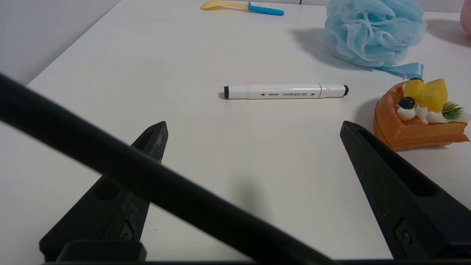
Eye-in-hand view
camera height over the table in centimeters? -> Approximately 17.1 centimetres
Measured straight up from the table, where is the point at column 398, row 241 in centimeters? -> Approximately 9.0 centimetres
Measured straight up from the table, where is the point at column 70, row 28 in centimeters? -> Approximately 1.5 centimetres
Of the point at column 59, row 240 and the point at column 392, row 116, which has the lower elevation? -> The point at column 392, row 116
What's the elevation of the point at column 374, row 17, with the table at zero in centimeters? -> Approximately 7.0 centimetres
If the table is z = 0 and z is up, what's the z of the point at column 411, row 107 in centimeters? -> Approximately 4.2 centimetres
